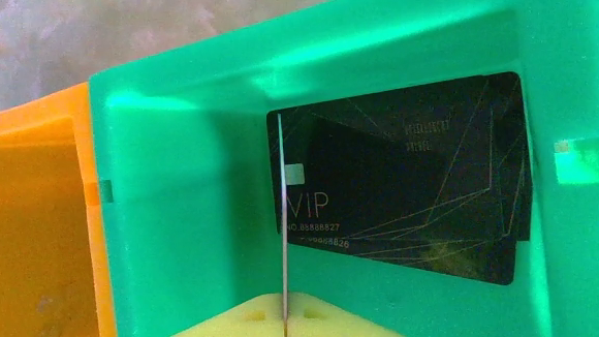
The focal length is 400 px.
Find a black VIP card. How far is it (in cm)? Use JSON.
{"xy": [411, 176], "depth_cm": 14.1}
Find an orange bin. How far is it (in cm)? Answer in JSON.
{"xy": [21, 180], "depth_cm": 20.3}
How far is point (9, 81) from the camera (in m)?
0.30
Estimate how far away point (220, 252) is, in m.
0.14
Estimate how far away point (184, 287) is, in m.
0.13
